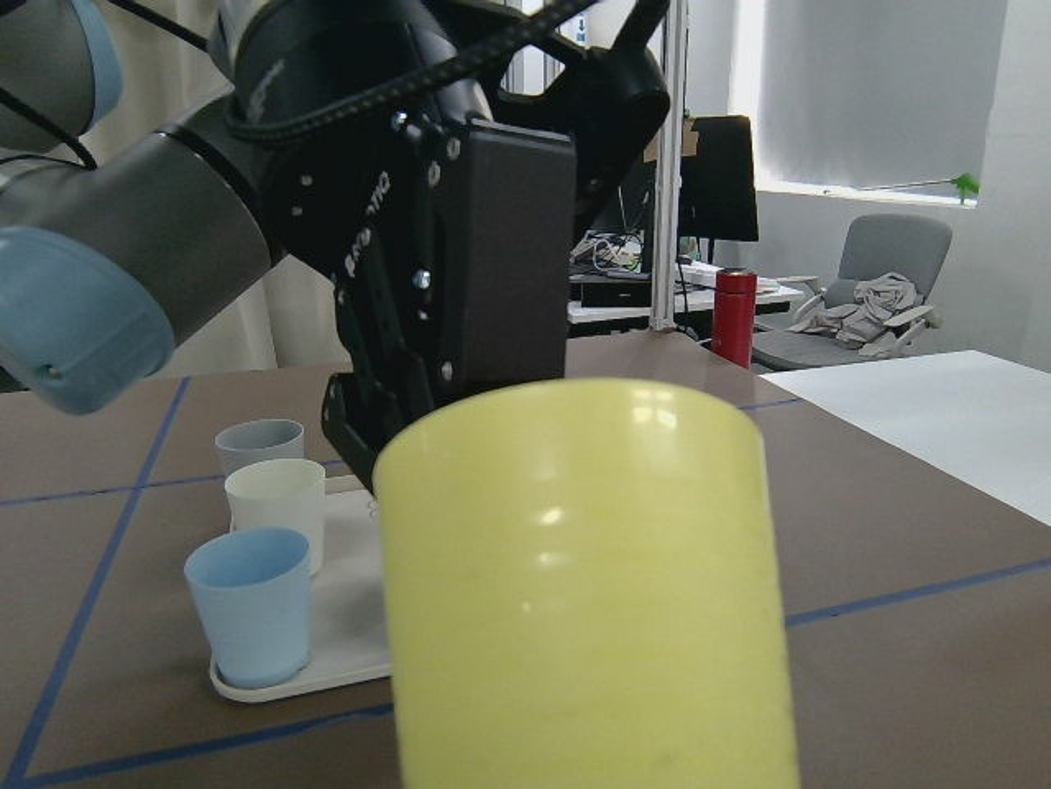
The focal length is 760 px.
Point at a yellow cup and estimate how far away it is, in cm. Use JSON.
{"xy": [585, 615], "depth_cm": 11.5}
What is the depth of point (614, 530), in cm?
11.8
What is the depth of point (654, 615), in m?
0.12
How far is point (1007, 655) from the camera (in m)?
0.51
